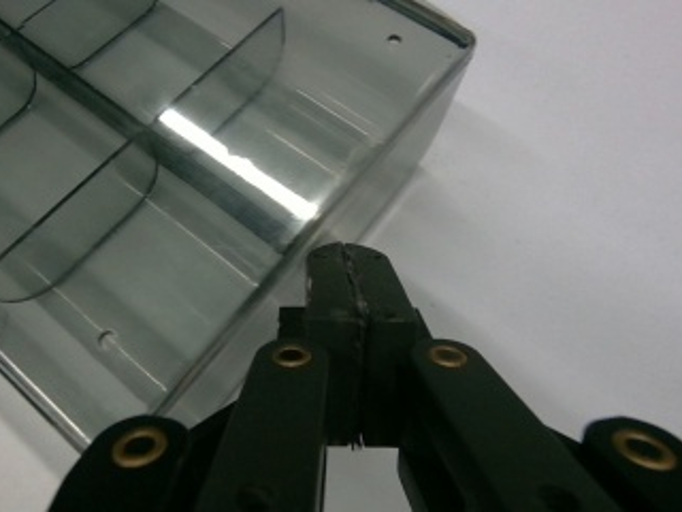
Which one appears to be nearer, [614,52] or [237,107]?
[237,107]

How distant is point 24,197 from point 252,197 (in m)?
0.077

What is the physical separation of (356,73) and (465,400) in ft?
0.479

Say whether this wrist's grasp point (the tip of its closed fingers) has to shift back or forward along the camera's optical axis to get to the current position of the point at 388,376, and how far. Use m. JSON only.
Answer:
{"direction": "back", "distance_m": 0.033}

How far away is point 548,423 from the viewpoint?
0.137m

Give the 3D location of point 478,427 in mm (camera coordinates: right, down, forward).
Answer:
(17, 21, 59)

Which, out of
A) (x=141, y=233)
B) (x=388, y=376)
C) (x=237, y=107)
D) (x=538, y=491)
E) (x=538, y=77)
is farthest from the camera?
(x=538, y=77)

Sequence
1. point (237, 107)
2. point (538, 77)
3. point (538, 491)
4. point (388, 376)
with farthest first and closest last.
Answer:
point (538, 77)
point (237, 107)
point (388, 376)
point (538, 491)

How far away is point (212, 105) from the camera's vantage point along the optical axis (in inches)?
6.55

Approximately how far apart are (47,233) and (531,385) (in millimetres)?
157

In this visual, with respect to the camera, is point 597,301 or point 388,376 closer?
point 388,376

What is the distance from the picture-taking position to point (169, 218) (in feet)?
0.487

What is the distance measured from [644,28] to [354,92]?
0.421 feet

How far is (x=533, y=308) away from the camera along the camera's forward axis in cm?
15.0

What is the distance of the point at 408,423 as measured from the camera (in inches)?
3.07

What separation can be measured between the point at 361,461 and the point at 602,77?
6.76 inches

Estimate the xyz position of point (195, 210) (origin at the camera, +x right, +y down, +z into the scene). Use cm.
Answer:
(-4.9, -1.5, 15.0)

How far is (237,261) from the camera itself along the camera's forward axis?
0.476 feet

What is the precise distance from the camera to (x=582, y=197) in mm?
168

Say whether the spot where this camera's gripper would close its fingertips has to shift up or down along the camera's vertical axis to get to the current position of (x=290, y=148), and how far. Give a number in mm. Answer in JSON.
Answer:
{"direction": "up", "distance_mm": 47}

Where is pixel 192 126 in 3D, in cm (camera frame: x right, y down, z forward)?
(-5.3, -4.6, 16.2)

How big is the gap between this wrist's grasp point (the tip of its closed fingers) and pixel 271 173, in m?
0.064

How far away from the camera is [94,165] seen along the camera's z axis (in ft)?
0.503

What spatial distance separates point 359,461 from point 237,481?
85mm

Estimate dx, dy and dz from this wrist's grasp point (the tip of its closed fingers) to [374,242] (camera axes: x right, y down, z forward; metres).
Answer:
(0.011, -0.013, 0.041)

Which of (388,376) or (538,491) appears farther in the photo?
(388,376)

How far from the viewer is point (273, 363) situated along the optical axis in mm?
69
